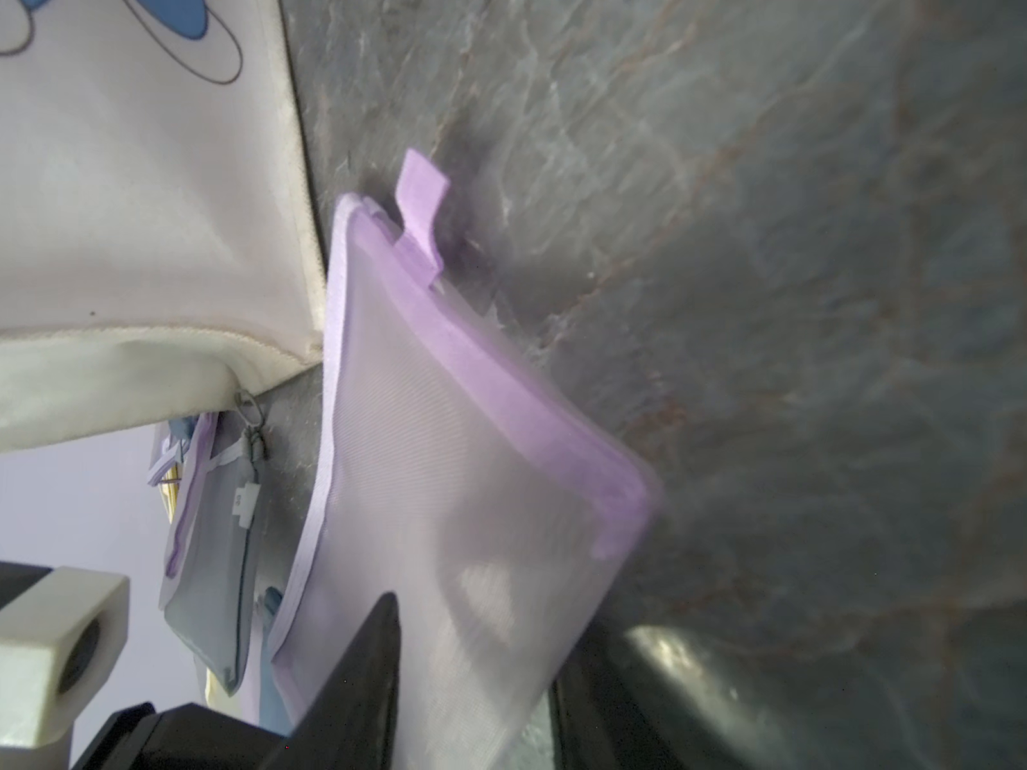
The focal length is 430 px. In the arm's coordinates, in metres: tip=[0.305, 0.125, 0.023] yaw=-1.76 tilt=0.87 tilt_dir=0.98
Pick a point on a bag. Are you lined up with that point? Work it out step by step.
Bag: at (483, 506)
Where the gripper would land if lowered vertically: (496, 606)
Error right in the picture: about -0.005 m
Error up in the picture: about 0.020 m
Picture right, in the arm's axes = (cos(yaw), sin(yaw)) = (cos(-1.76), sin(-1.76)) = (-0.188, -0.982)
Picture up, in the arm's axes = (-sin(yaw), cos(yaw)) = (0.982, -0.188)
Move = error right * picture right + error up * picture up = -0.005 * (-0.188, -0.982) + 0.020 * (0.982, -0.188) = (0.021, 0.001) m
Target = tip + move = (0.305, 0.125) + (0.021, 0.001) = (0.326, 0.126) m
Length of the move = sqrt(0.021^2 + 0.001^2) = 0.021 m
Lined up (within 0.02 m)? 0.021 >= 0.02, so no
